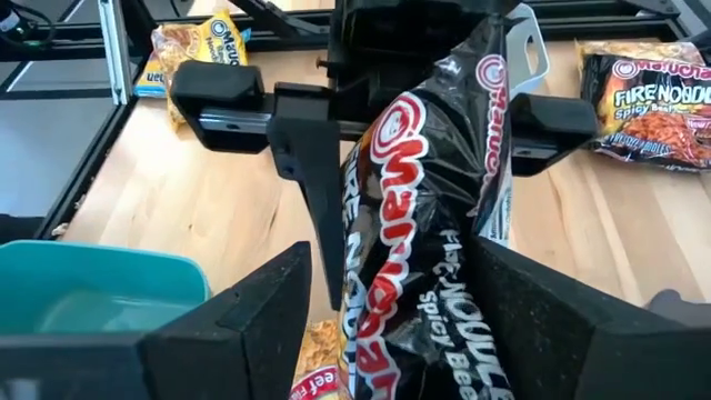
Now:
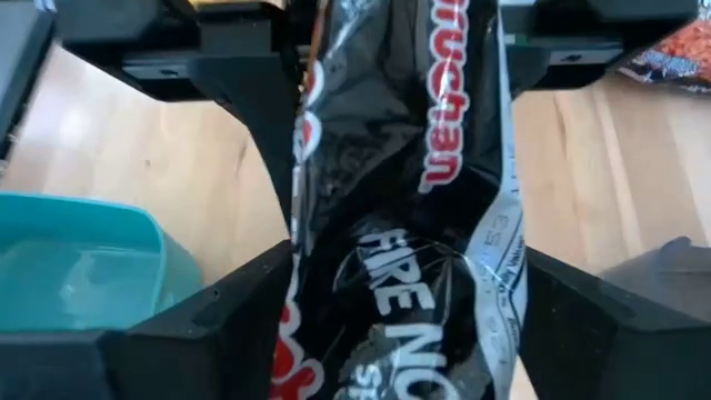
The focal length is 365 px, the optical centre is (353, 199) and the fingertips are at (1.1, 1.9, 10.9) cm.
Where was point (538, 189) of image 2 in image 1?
[540, 254]
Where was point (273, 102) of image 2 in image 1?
[324, 155]
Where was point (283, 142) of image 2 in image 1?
[333, 189]
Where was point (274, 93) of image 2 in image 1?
[326, 148]
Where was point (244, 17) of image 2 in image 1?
[310, 95]
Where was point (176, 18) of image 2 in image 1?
[253, 91]
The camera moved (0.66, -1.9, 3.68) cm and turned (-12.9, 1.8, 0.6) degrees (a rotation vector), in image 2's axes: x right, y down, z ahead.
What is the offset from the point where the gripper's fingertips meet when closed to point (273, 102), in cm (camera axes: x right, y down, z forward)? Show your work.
Match in image 1: (324, 155)
Lens distortion: small
Without the rotation = (324, 155) rotated by (12.9, -1.8, -0.6) degrees = (310, 68)
Parallax in x = 310 - 273 = 37 px
Pixels from centre = 310 - 353 = -43 px
Depth = (focal length * move right - pixels from centre * move ahead) / parallax = (365 * 0.66 - (-43) * 3.68) / 37 = (240.9 - (-158.24)) / 37 = 399.14 / 37 = 10.8 cm
Right of the camera = (x - centre x) * depth / focal length = (273 - 353) * 10.8 / 365 = -2.4 cm
Down from the camera = (y - centre y) * depth / focal length = (102 - 199) * 10.8 / 365 = -2.9 cm
From the fingertips = (right, down, depth) - fingertips = (-2.4, -2.9, 10.8) - (1.1, 1.9, 10.9) = (-3.5, -4.8, -0.1) cm
Between the fingers? no
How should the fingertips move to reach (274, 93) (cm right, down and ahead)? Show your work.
Match in image 1: (326, 148)
Lens distortion: small
Without the rotation = (326, 148) rotated by (12.9, -1.8, -0.6) degrees = (311, 60)
Parallax in x = 311 - 274 = 37 px
Pixels from centre = 311 - 353 = -42 px
Depth = (focal length * move right - pixels from centre * move ahead) / parallax = (365 * 0.66 - (-42) * 3.68) / 37 = (240.9 - (-154.56)) / 37 = 395.46 / 37 = 10.7 cm
Right of the camera = (x - centre x) * depth / focal length = (274 - 353) * 10.7 / 365 = -2.3 cm
Down from the camera = (y - centre y) * depth / focal length = (93 - 199) * 10.7 / 365 = -3.1 cm
From the fingertips = (right, down, depth) - fingertips = (-2.3, -3.1, 10.7) - (1.1, 1.9, 10.9) = (-3.4, -5.0, -0.2) cm
Between the fingers? no
